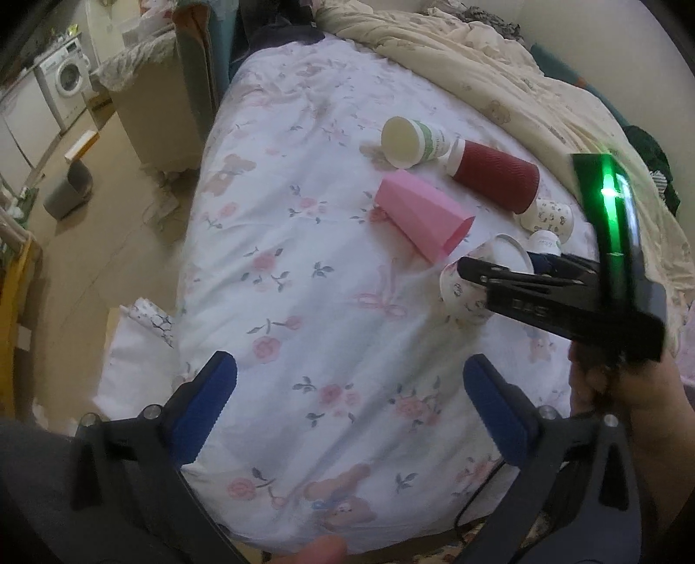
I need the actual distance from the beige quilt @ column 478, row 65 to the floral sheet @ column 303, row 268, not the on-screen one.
The actual distance between the beige quilt @ column 478, row 65 and the floral sheet @ column 303, row 268 is close to 25.5 inches.
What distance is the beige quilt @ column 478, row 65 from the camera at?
The camera sees the beige quilt @ column 478, row 65 at a depth of 17.2 inches.
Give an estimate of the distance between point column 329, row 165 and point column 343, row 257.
Point column 329, row 165 and point column 343, row 257 sit about 5.2 inches from each other.
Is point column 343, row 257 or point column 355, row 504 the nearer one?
Of the two, point column 343, row 257 and point column 355, row 504, the one nearest the camera is point column 355, row 504.
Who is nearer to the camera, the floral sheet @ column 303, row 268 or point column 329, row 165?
For the floral sheet @ column 303, row 268 versus point column 329, row 165, closer to the camera is the floral sheet @ column 303, row 268.
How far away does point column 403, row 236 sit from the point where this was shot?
The range from the camera to point column 403, row 236 is 11.2 inches.
